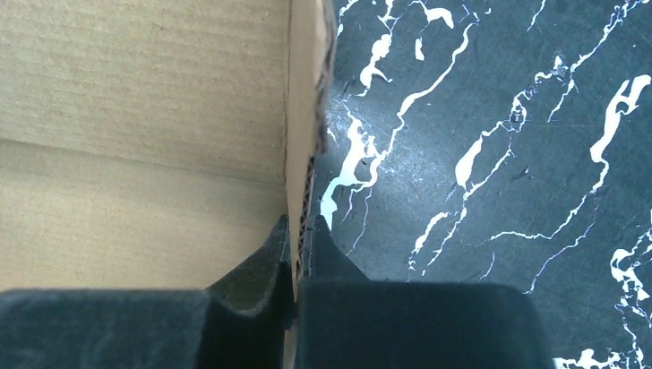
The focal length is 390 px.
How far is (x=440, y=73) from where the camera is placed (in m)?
0.201

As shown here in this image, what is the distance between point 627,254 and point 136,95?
0.261 m

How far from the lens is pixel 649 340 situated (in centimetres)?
21.3

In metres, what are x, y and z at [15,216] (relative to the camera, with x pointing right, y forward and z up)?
(-0.151, 0.186, -0.015)

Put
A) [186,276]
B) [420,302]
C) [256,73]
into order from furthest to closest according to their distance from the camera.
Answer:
1. [186,276]
2. [256,73]
3. [420,302]

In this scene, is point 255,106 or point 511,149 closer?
point 255,106

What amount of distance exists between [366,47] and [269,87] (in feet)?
0.209

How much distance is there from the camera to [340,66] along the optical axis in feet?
0.655

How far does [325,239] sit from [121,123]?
11.6cm

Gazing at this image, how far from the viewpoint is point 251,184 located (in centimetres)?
17.9

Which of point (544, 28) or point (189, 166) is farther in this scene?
point (544, 28)

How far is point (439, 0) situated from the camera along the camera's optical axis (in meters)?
0.199

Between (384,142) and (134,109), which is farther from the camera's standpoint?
(384,142)

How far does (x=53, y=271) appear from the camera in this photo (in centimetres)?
19.2

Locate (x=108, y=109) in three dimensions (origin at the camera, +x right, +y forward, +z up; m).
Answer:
(-0.096, 0.170, 0.033)

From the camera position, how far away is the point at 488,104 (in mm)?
203

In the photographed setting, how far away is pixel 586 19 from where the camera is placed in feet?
0.660

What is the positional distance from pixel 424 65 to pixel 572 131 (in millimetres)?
86

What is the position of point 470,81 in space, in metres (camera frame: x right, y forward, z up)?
(0.075, 0.202, 0.054)

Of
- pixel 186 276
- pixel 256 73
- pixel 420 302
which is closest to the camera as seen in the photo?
pixel 420 302

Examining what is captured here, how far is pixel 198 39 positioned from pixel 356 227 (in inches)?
4.60

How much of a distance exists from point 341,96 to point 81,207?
138 mm

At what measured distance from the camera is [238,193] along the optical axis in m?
0.180
